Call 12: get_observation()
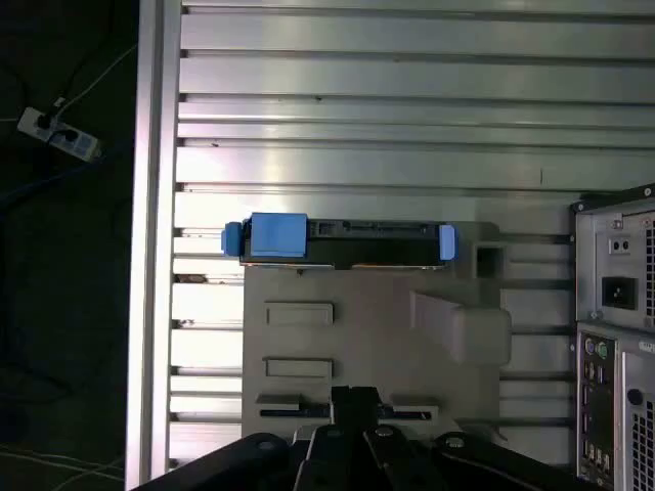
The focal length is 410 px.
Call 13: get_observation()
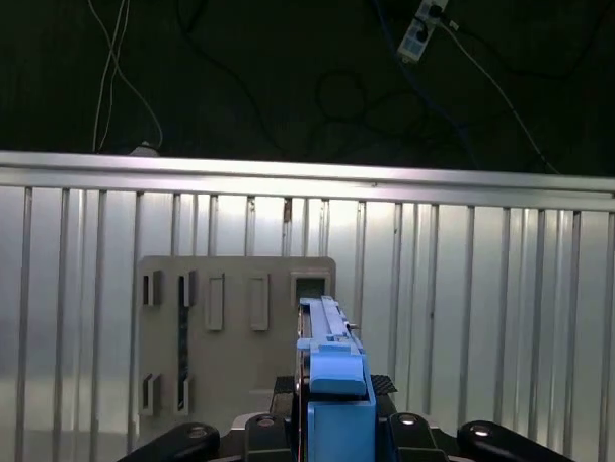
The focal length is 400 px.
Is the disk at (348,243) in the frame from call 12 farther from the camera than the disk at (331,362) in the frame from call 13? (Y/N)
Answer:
Y
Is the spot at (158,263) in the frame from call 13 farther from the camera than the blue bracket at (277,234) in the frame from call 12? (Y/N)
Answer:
Y
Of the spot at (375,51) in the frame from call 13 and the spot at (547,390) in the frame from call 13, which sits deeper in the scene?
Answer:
the spot at (375,51) in the frame from call 13
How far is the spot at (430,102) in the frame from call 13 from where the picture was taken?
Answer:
around 1285 mm
